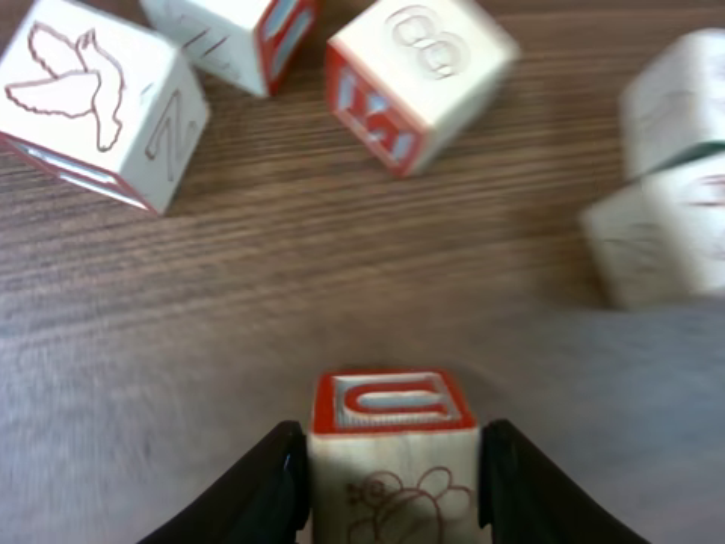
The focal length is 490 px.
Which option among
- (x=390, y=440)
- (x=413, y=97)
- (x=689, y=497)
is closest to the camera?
(x=390, y=440)

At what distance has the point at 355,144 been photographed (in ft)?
0.452

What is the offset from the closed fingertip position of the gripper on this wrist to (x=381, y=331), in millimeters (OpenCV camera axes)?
(-1, -18, 34)

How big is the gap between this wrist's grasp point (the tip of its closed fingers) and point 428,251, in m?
0.057

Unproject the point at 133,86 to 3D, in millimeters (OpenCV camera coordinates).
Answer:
(-46, -38, 103)

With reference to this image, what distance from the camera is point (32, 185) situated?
0.423ft

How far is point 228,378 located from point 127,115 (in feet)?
0.208

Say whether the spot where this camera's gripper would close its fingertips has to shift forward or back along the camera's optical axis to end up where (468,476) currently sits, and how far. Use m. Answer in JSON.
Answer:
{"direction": "back", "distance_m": 0.017}

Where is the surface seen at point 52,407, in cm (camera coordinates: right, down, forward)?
(-7.2, 3.2, 12.0)

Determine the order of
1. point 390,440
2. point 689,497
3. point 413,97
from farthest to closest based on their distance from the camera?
1. point 689,497
2. point 413,97
3. point 390,440

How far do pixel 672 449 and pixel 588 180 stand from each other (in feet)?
0.265

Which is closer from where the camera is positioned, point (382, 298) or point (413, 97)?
point (413, 97)

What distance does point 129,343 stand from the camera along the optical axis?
124 millimetres

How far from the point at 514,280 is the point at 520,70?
0.066m

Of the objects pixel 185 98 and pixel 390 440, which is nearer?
pixel 390 440

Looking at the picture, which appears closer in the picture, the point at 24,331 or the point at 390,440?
the point at 390,440

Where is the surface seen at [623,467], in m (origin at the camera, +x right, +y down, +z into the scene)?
(0.072, 0.054, 0.129)

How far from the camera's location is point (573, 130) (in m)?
0.145

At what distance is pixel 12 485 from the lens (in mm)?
116

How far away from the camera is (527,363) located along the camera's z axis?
0.131 metres

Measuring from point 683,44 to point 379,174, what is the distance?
8.6cm

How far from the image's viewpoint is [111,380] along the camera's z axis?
0.122m

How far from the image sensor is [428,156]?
0.423ft

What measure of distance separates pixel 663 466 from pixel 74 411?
15.3 cm

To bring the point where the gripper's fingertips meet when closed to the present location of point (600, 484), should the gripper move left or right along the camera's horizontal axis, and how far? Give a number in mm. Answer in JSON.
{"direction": "right", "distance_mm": 58}

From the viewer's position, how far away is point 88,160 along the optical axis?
0.100m
